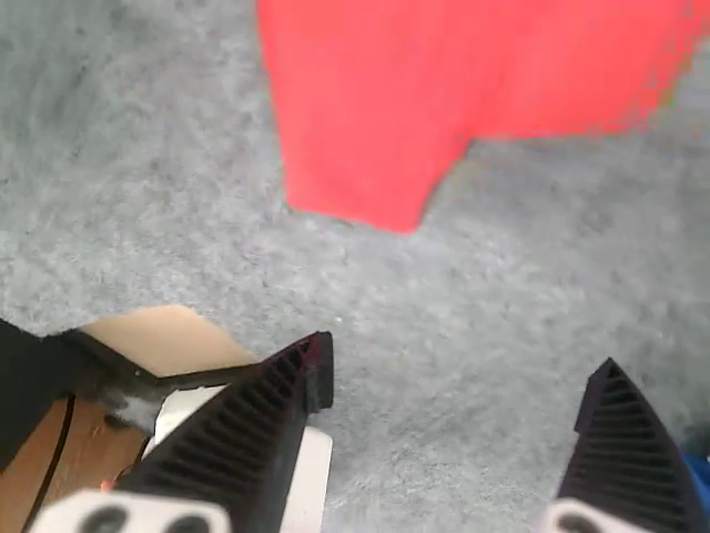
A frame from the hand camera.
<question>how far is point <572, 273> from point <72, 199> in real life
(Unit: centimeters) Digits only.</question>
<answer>19.0</answer>
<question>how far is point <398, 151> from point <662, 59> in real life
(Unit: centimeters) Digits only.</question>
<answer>8.0</answer>
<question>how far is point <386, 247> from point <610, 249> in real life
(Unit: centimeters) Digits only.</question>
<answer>8.1</answer>
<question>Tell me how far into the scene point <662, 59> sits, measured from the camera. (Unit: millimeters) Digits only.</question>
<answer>142</answer>
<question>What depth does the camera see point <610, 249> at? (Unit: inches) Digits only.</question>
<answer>7.1</answer>
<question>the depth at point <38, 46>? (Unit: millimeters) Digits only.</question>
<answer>156</answer>
